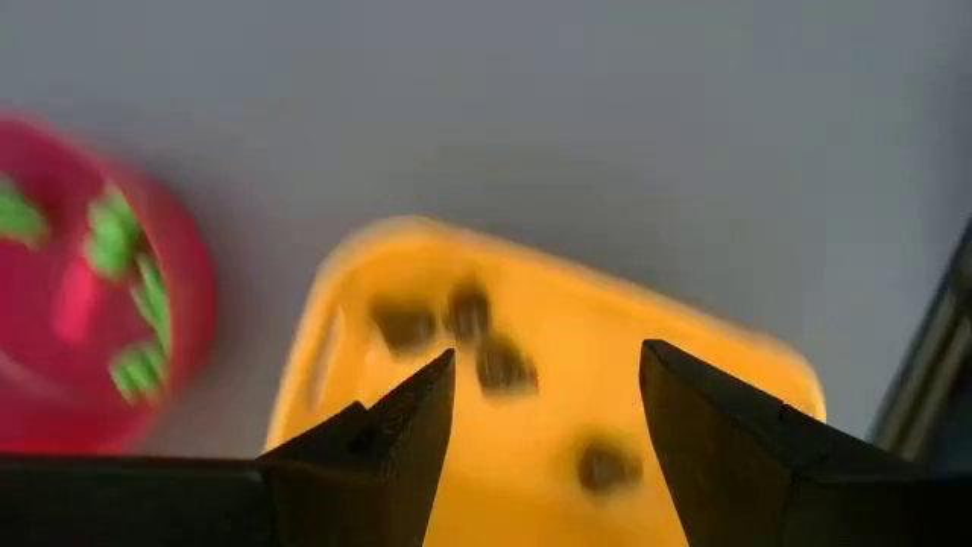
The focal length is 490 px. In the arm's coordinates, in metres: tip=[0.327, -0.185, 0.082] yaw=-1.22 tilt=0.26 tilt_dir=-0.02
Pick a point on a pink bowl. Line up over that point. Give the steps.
Pink bowl: at (91, 289)
Going straight down, the gripper lands at: (496, 305)
Error right in the image ~ -0.155 m
Error up in the image ~ 0.007 m
Image right, in the arm's axes = (cos(yaw), sin(yaw)) = (cos(-1.22), sin(-1.22)) = (0.344, -0.939)
Image up, in the arm's axes = (-sin(yaw), cos(yaw)) = (0.939, 0.344)
Move = error right * image right + error up * image up = -0.155 * (0.344, -0.939) + 0.007 * (0.939, 0.344) = (-0.047, 0.148) m
New position = tip + move = (0.327, -0.185) + (-0.047, 0.148) = (0.280, -0.037) m
Length of the move = sqrt((-0.047)**2 + 0.148**2) = 0.155 m
Already lined up (within 0.02 m)? 0.155 >= 0.02, so no
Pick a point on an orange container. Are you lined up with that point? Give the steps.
Orange container: at (532, 350)
Going straight down, the gripper lands at: (496, 305)
Error right in the image ~ 0.013 m
Error up in the image ~ -0.019 m
Image right, in the arm's axes = (cos(yaw), sin(yaw)) = (cos(-1.22), sin(-1.22)) = (0.344, -0.939)
Image up, in the arm's axes = (-sin(yaw), cos(yaw)) = (0.939, 0.344)
Move = error right * image right + error up * image up = 0.013 * (0.344, -0.939) + (-0.019) * (0.939, 0.344) = (-0.013, -0.019) m
New position = tip + move = (0.327, -0.185) + (-0.013, -0.019) = (0.314, -0.204) m
Length of the move = sqrt((-0.013)**2 + (-0.019)**2) = 0.023 m
Lined up (within 0.02 m)? 0.023 >= 0.02, so no
